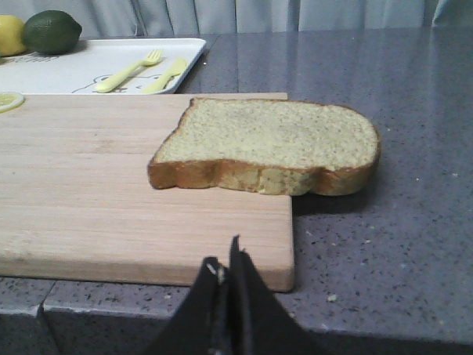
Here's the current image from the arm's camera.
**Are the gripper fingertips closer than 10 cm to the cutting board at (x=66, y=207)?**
Nope

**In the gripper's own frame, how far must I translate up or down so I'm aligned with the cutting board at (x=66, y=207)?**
2.7 cm down

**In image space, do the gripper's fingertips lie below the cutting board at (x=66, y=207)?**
Yep

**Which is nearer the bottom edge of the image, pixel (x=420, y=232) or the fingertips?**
The fingertips

